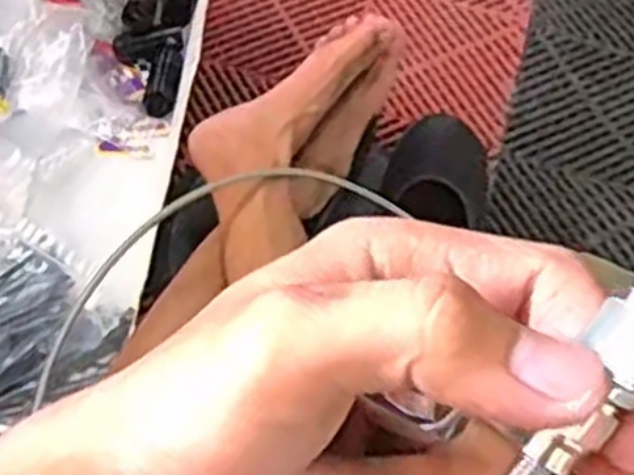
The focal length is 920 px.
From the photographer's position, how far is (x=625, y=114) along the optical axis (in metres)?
1.215

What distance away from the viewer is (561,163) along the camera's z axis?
3.858 feet

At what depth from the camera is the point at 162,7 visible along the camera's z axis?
1.102m

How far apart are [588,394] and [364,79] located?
0.807 meters

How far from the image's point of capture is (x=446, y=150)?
1.027 metres

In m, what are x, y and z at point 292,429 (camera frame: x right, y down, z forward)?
(-0.005, 0.035, 0.174)

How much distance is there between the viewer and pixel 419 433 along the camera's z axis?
20.0 centimetres

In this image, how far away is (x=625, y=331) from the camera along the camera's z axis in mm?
173

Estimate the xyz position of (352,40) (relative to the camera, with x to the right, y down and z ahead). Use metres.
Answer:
(0.031, -0.184, 0.872)

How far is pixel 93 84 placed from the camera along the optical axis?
107.3cm

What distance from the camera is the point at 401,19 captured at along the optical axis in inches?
48.39

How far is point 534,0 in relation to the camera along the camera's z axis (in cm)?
125.8

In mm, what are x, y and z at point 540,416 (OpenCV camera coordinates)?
(35, 29, 163)
